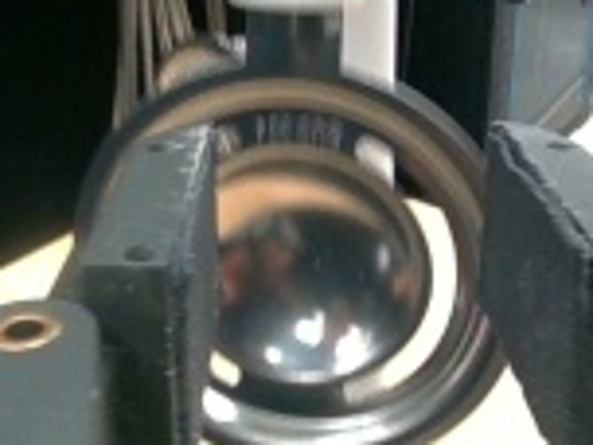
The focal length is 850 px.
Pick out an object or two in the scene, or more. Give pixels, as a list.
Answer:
- bowl [306,267]

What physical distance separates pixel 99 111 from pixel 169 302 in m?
1.42

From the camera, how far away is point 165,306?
0.250 ft

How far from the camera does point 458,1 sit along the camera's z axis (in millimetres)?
1509

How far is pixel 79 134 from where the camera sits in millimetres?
1435

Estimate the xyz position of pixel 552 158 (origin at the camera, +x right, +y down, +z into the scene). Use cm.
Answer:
(2.9, -0.7, 9.7)

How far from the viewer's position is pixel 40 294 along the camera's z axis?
0.57 meters

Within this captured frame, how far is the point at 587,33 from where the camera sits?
2038 millimetres

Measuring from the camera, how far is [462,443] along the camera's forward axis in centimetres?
43.6

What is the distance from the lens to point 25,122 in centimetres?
134.6

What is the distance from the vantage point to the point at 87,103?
1422mm

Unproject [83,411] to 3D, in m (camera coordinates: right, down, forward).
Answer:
(-0.016, 0.014, 0.063)
